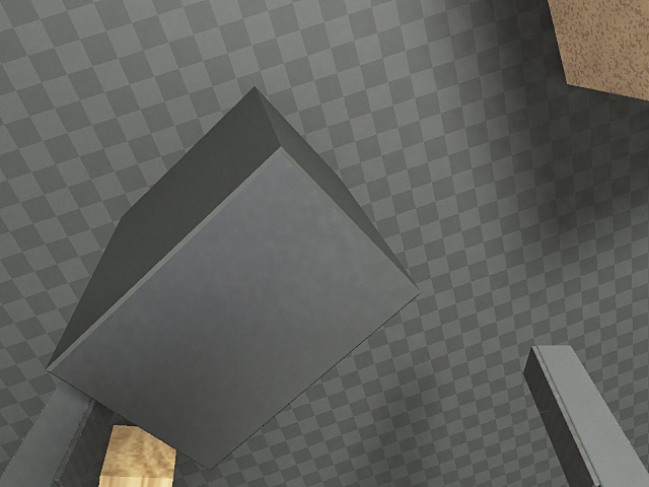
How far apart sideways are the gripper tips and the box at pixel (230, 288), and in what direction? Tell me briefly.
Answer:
For the box at pixel (230, 288): 1.9 cm left.
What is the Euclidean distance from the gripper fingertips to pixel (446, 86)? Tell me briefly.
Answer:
10.5 cm, roughly.
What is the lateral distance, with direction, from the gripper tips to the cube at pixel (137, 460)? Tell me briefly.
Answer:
7.3 cm left.
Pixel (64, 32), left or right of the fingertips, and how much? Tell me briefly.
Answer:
Around 7.9 cm left.
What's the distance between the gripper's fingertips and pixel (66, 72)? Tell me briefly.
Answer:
Something like 11.7 cm.
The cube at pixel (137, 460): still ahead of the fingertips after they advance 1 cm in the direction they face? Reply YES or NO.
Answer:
YES
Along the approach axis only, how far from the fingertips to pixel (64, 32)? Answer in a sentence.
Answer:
I'd say 6.5 cm.
